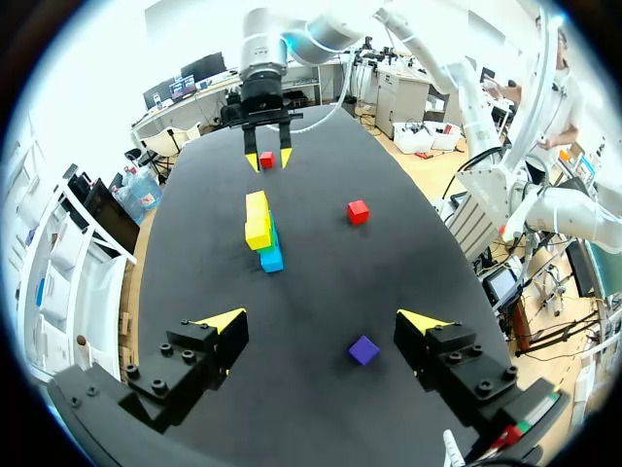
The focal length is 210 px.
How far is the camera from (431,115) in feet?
5.945

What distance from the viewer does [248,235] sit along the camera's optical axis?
0.271m

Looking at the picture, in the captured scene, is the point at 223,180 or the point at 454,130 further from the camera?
the point at 454,130

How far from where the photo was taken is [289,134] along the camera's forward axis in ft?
1.086

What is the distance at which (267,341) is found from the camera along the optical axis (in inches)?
10.71

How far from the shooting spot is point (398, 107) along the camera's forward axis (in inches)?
64.32

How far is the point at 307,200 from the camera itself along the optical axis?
0.425 m

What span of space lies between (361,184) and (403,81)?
5.830 feet

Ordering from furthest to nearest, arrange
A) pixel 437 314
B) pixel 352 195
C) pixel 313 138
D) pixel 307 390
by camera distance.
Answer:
pixel 313 138
pixel 352 195
pixel 437 314
pixel 307 390

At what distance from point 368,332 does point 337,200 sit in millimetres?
265

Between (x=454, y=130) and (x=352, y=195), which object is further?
(x=454, y=130)

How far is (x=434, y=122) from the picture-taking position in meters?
1.863

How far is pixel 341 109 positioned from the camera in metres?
0.714

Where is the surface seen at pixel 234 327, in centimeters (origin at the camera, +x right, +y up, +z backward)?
(-4.3, -4.5, -8.9)

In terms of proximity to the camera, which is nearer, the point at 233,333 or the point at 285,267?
the point at 233,333

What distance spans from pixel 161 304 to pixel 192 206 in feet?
0.828

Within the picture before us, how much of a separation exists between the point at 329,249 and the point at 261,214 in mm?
133

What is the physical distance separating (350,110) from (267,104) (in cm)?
238.3

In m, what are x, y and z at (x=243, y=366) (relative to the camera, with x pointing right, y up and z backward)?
(-0.116, -0.193, -0.248)

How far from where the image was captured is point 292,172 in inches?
19.02

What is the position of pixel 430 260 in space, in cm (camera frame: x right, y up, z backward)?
(19.9, -4.1, -33.4)

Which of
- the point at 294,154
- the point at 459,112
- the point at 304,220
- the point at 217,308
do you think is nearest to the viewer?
the point at 217,308

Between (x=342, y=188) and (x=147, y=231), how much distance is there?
1.989 metres
